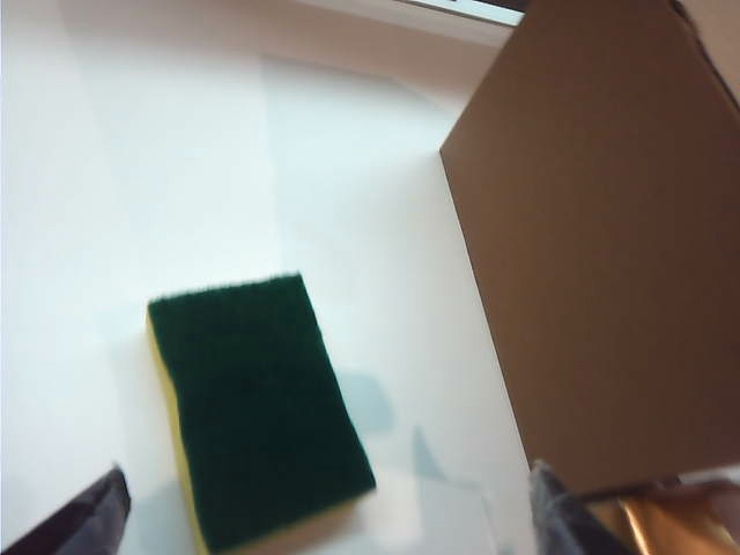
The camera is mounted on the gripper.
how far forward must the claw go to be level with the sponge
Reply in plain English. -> About 8.3 cm along the axis.
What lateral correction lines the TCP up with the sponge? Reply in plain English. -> Around 3.5 cm to the left.
